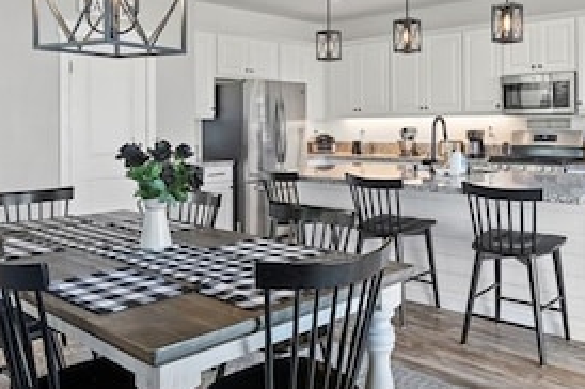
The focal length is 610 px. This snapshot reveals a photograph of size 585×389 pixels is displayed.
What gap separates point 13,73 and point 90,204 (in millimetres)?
1259

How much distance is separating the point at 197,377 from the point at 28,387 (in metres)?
0.53

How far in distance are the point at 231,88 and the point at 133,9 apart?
409cm

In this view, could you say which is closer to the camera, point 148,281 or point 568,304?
point 148,281

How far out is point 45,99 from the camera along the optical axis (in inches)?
198

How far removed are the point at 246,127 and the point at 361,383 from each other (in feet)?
13.5

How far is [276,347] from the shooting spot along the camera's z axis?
222 centimetres

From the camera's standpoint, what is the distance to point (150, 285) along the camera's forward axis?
215 centimetres

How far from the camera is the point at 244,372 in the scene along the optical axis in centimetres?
216

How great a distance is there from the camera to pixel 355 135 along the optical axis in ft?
26.6

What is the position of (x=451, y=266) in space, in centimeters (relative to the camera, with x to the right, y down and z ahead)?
(108, 46, 413)

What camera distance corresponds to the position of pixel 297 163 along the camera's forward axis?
756 centimetres

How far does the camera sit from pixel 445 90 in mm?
6770

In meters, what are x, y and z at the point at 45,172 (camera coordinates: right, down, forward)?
(-1.97, -0.21, 5.10)

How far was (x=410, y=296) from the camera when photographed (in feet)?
14.5

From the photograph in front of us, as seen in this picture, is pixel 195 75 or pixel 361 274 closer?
pixel 361 274

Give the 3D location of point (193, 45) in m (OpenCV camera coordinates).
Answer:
(-1.01, -1.55, 6.26)

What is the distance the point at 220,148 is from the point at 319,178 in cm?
233

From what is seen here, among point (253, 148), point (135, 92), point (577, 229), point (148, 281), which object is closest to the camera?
point (148, 281)

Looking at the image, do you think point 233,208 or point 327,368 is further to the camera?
point 233,208

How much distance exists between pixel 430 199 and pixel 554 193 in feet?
3.09

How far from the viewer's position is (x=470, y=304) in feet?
11.6

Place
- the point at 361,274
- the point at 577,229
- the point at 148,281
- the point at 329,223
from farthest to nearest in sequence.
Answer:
the point at 577,229 → the point at 329,223 → the point at 148,281 → the point at 361,274
